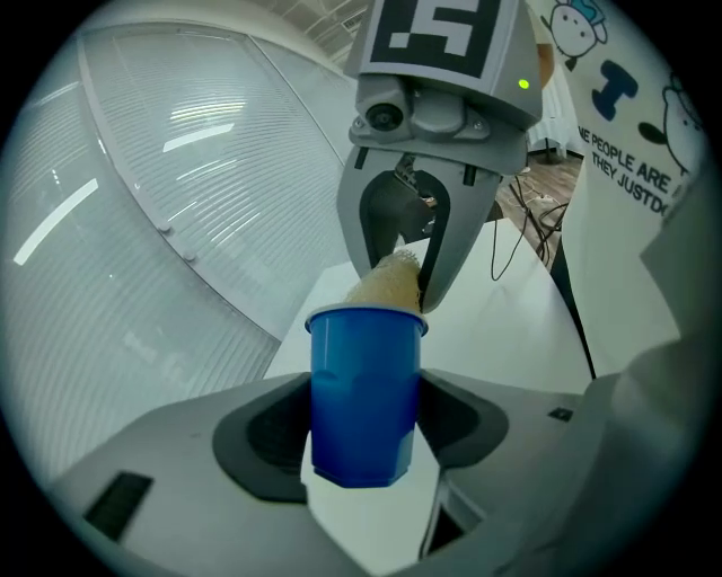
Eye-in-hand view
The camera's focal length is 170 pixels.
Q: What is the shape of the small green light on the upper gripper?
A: Round, like a dot
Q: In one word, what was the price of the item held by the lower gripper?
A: Unknown
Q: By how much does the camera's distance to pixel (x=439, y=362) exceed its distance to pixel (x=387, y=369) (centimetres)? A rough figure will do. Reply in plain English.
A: The distance from the camera to pixel (x=439, y=362) exceeds that to pixel (x=387, y=369) by 13 centimeters.
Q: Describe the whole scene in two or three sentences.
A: A gripper in the foreground holds a blue cup, while a second gray gripper above it holds a tan, rough-textured item at the cup's opening. A white table lies below, with translucent ribbed panels on the left and a white surface with cartoon figures and printed text on the right. Some dark cables are visible in the background.
